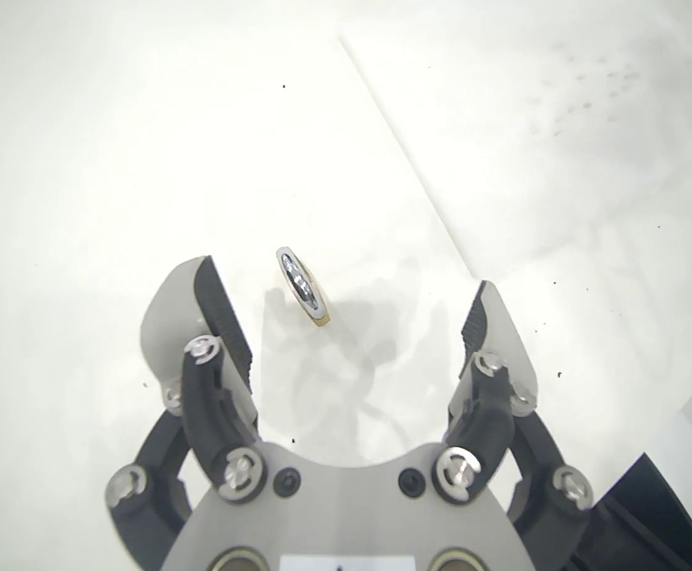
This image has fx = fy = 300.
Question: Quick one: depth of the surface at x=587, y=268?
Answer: 19.7 cm or so.

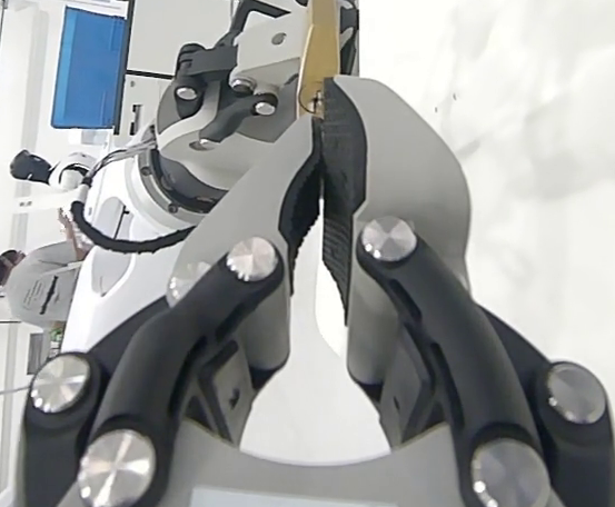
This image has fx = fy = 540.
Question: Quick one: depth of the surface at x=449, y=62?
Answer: 35.0 cm or so.

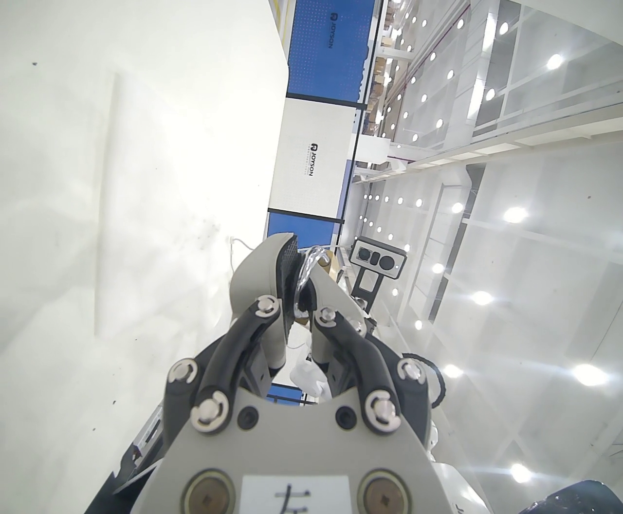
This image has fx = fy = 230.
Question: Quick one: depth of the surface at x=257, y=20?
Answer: 32.9 cm or so.

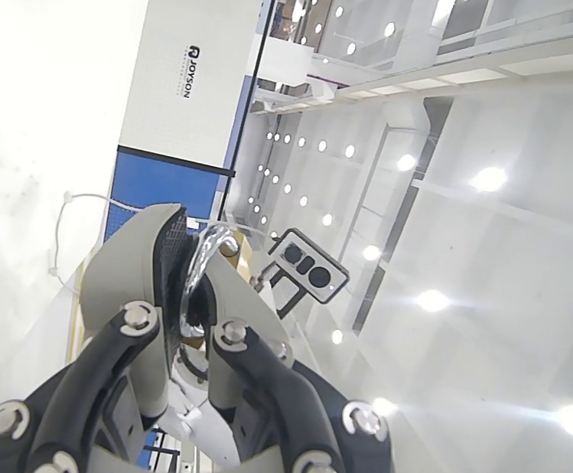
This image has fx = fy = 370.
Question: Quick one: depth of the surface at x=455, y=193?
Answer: 743.2 cm or so.

